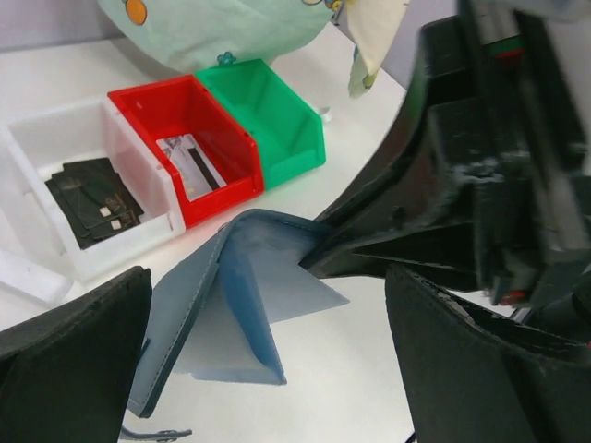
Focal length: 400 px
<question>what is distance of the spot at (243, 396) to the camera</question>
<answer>15.3 in</answer>
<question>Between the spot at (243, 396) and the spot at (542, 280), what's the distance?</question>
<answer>12.9 in</answer>
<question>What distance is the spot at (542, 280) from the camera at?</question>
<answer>5.0 in</answer>
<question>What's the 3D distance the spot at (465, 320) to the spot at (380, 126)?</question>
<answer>26.8 in</answer>
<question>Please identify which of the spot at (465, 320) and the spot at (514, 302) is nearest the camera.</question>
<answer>the spot at (465, 320)</answer>
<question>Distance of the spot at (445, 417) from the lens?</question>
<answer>3.9 in</answer>
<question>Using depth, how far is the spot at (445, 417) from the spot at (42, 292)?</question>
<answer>14.8 in</answer>
